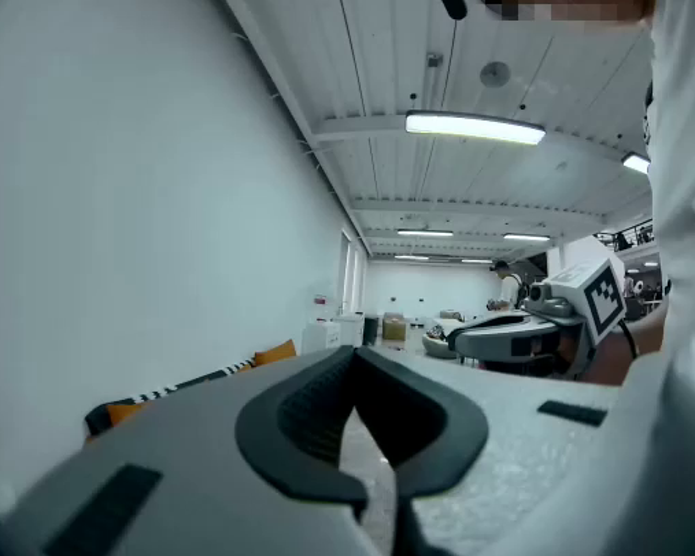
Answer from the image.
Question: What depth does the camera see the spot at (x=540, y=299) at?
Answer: About 0.174 meters.

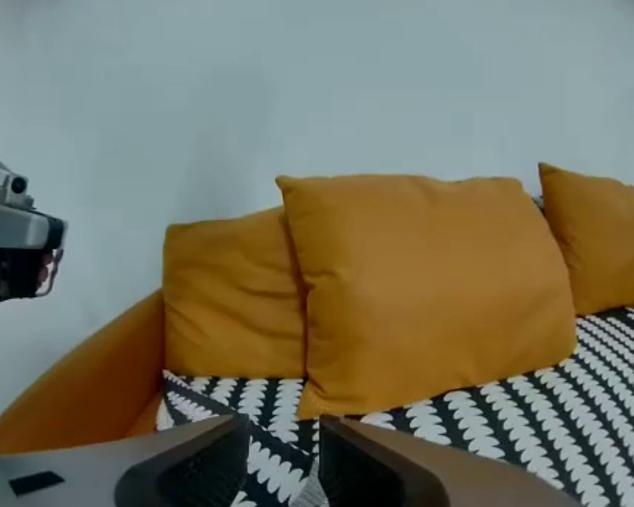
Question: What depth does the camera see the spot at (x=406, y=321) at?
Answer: About 0.283 meters.

